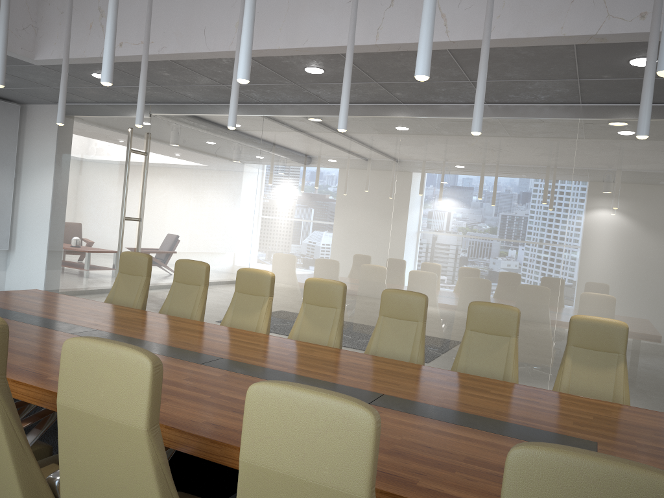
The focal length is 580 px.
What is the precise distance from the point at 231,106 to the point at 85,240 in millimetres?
5624

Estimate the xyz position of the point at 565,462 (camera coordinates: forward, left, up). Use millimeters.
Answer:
(1395, -567, -518)

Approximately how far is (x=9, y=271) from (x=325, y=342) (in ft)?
23.9

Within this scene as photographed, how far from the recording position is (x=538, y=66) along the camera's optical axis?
508cm

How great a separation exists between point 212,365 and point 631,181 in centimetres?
471

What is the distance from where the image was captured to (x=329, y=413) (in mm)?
1658

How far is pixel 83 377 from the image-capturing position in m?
2.06

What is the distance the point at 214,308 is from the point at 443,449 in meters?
5.87

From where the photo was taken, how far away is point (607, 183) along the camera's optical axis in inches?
240

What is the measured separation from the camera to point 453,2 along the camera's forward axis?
462 centimetres

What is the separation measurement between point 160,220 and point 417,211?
3976mm

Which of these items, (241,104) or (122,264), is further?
(241,104)

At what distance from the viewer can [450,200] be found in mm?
6790

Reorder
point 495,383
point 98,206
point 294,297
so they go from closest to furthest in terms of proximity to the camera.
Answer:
point 495,383 → point 294,297 → point 98,206

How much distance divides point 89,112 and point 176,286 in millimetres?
4550

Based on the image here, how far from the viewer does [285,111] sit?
7.71 meters

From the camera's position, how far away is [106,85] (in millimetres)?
3517

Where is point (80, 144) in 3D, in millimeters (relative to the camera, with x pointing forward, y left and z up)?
(9329, 4076, 1688)

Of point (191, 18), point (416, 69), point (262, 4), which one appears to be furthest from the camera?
point (191, 18)

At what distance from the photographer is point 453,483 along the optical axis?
2369mm

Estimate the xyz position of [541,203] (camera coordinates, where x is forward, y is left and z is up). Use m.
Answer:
(6.37, -2.32, 0.50)

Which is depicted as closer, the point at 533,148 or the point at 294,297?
the point at 533,148
